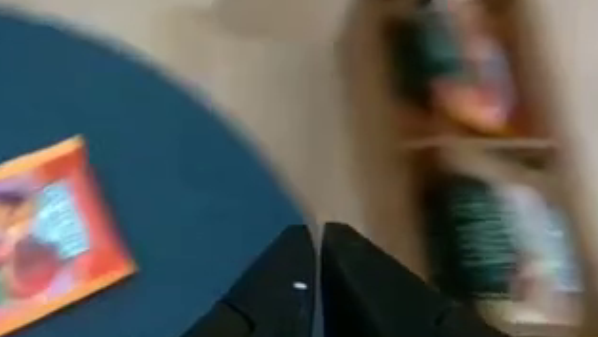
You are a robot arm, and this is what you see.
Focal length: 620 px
camera depth of pixel [176, 191] (cm) ... 26
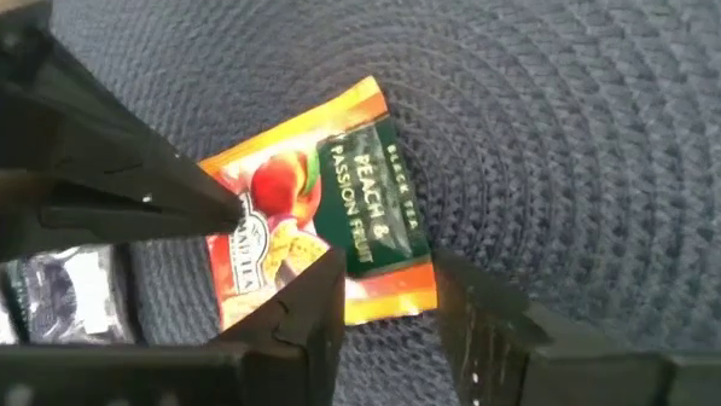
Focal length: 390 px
camera depth of pixel [657, 155] (cm) ... 9
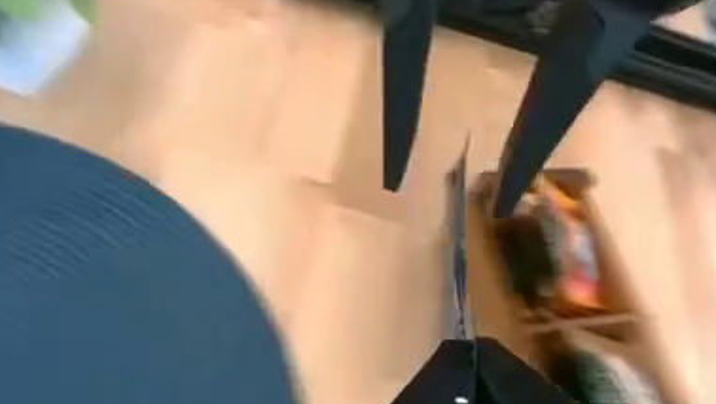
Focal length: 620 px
camera depth of pixel [597, 399] (cm) ... 24
